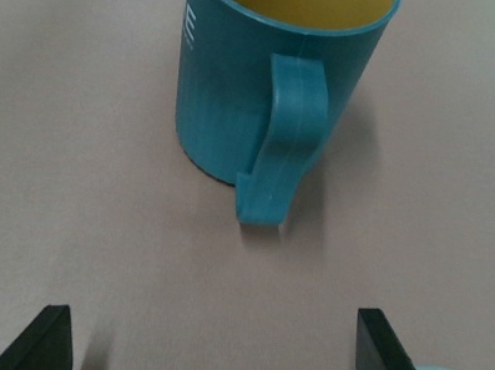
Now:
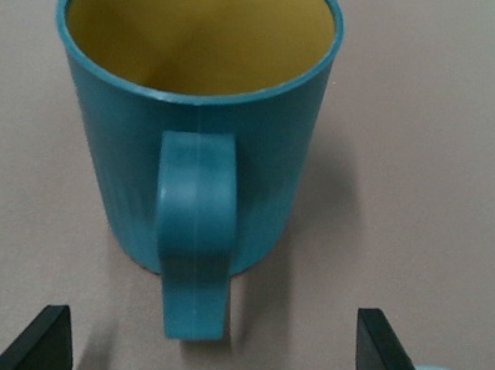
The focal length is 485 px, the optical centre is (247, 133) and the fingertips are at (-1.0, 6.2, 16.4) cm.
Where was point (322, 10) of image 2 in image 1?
out of view
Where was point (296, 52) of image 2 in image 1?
[349, 10]
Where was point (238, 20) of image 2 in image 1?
out of view
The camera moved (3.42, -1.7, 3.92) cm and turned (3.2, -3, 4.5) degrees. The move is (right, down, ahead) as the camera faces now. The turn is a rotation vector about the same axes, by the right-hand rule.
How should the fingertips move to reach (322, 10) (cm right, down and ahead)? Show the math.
Match in image 1: out of view, so can't triangulate
Estimated depth ≈ 14.8 cm
Right of the camera = (x - centre x) × depth / focal length = (322 - 247) × 14.8 / 485 = 2.3 cm
Down from the camera = (y - centre y) × depth / focal length = (10 - 133) × 14.8 / 485 = -3.8 cm
Offset = (right, down, depth) - fingertips = (2.3, -3.8, 14.8) - (-1.0, 6.2, 16.4) = (3.3, -10.0, -1.6) cm
Between the fingers? no
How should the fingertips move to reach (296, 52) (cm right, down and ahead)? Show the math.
Match in image 1: (349, 10)
Lens distortion: small
Without the rotation = (349, 10) rotated by (-3.2, 3, -4.5) degrees = (365, 29)
Shift in x = 365 - 296 = 69 px
Pixels from centre = 365 - 247 = 118 px
Depth = (focal length × move right - pixels from centre × move ahead) / shift = (485 × 3.42 - 118 × 3.92) / 69 = (1658.7 - 462.56) / 69 = 1196.14 / 69 = 17.3 cm
Right of the camera = (x - centre x) × depth / focal length = (296 - 247) × 17.3 / 485 = 1.7 cm
Down from the camera = (y - centre y) × depth / focal length = (52 - 133) × 17.3 / 485 = -2.9 cm
Offset = (right, down, depth) - fingertips = (1.7, -2.9, 17.3) - (-1.0, 6.2, 16.4) = (2.7, -9.1, 0.9) cm
Between the fingers? no
